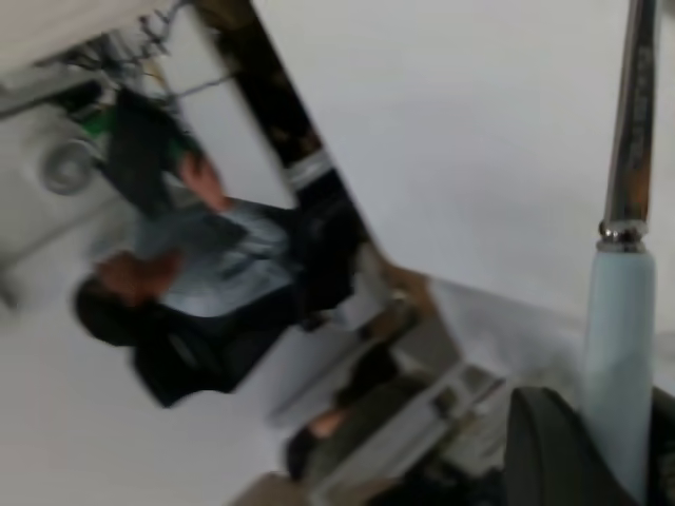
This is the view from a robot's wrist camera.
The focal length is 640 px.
[request] Looking at this photo, what's the depth of the blue spoon at pixel (620,348)? Give it in cm. Answer in a sentence.
[reply] Seen from the camera, the blue spoon at pixel (620,348) lies at a depth of 11 cm.
[request] Looking at this photo, what's the depth of the spot at (227,194)? Give it in cm. Answer in a sentence.
[reply] Seen from the camera, the spot at (227,194) lies at a depth of 169 cm.
[request] Looking at this photo, what's the depth of the spot at (190,147)? Give it in cm. Answer in a sentence.
[reply] Seen from the camera, the spot at (190,147) lies at a depth of 168 cm.
[request] Looking at this photo, what's the depth of the spot at (189,467)? Give it in cm. Answer in a sentence.
[reply] Seen from the camera, the spot at (189,467) lies at a depth of 343 cm.
[request] Looking at this photo, what's the depth of the spot at (523,411)? Give it in cm. Answer in a sentence.
[reply] Seen from the camera, the spot at (523,411) lies at a depth of 11 cm.
[request] Looking at this photo, what's the depth of the spot at (431,76)? Give it in cm. Answer in a sentence.
[reply] Seen from the camera, the spot at (431,76) lies at a depth of 57 cm.
